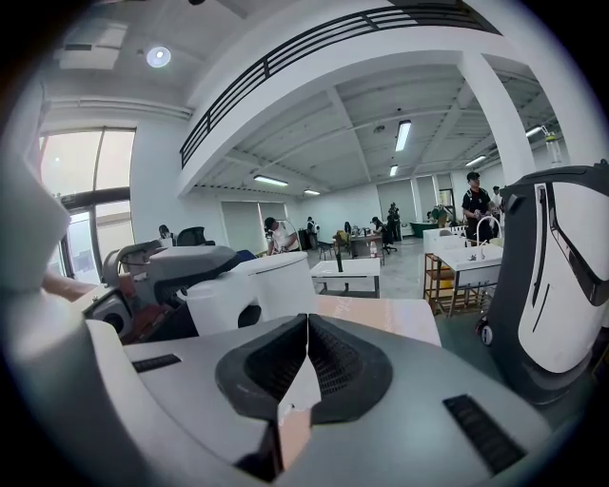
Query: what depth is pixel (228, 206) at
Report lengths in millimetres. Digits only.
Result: 4092
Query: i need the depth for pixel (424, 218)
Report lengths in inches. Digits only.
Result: 178.1
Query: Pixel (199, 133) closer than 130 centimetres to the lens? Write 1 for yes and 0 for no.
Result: 0
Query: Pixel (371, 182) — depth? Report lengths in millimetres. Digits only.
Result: 4723
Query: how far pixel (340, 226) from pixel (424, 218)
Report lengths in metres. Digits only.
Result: 3.356
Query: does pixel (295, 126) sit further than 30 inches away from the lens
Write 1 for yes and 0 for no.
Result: 1
